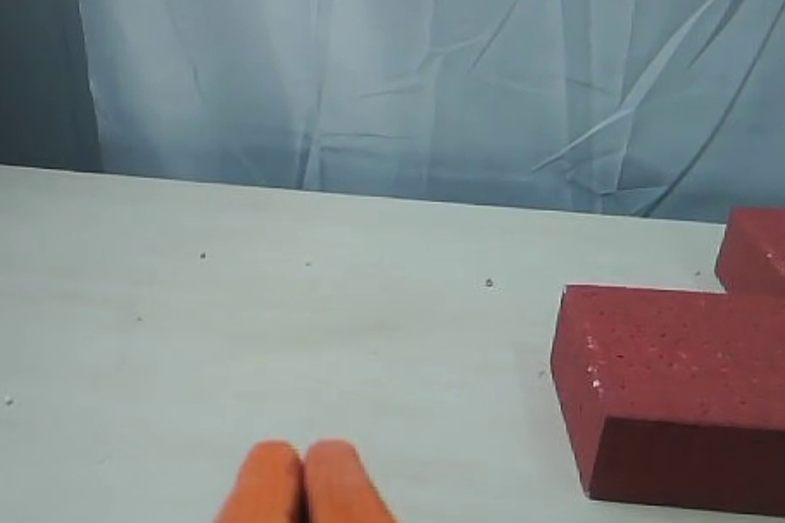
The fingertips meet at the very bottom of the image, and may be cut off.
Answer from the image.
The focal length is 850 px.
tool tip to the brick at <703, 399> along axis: 24 cm
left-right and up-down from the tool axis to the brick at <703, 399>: right 18 cm, down 11 cm
